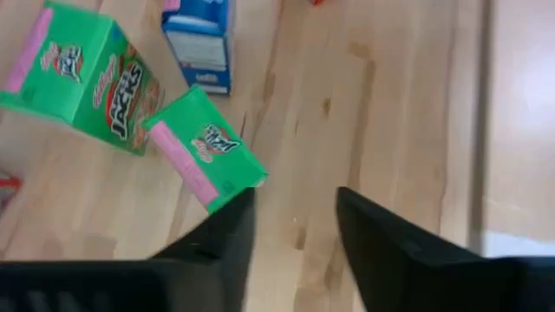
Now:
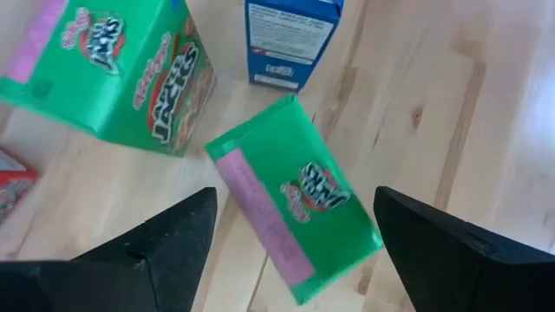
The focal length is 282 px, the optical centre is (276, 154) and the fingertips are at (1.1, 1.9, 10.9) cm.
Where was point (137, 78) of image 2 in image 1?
[94, 84]
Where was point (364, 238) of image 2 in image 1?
[251, 168]
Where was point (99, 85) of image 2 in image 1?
[68, 89]
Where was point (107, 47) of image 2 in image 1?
[71, 65]
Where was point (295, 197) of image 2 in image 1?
[202, 147]
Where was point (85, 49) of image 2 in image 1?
[57, 68]
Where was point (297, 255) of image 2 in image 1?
[205, 183]
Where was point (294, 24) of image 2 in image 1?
[199, 41]
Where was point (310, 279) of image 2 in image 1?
[215, 199]
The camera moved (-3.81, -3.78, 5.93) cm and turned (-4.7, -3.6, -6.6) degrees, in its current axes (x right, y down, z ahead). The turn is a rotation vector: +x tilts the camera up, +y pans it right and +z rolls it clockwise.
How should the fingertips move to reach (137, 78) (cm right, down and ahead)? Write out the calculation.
In image 1: (94, 84)
Lens distortion: small, but the point shifts too little to triangulate reliably
Depth by eye ≈ 11.3 cm
Right of the camera = (x - centre x) * depth / focal length = (137 - 276) * 11.3 / 282 = -5.6 cm
Down from the camera = (y - centre y) * depth / focal length = (78 - 154) * 11.3 / 282 = -3.0 cm
From the fingertips = (right, down, depth) - fingertips = (-5.6, -3.0, 11.3) - (1.1, 1.9, 10.9) = (-6.7, -4.9, 0.4) cm
Between the fingers? no
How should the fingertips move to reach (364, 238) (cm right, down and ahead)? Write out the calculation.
In image 1: (251, 168)
Lens distortion: small
Corrected for the turn = (251, 168) rotated by (4.7, 3.6, 6.6) degrees = (269, 143)
Parallax in x = 269 - 364 = -95 px
Pixels from centre = 269 - 276 = -7 px
Depth = (focal length * move right - pixels from centre * move ahead) / parallax = (282 * (-3.81) - (-7) * 5.93) / (-95) = (-1074.42 - (-41.51)) / (-95) = -1032.91 / (-95) = 10.9 cm
Right of the camera = (x - centre x) * depth / focal length = (364 - 276) * 10.9 / 282 = 3.4 cm
Down from the camera = (y - centre y) * depth / focal length = (238 - 154) * 10.9 / 282 = 3.2 cm
From the fingertips = (right, down, depth) - fingertips = (3.4, 3.2, 10.9) - (1.1, 1.9, 10.9) = (2.3, 1.3, 0.0) cm
Between the fingers? maybe
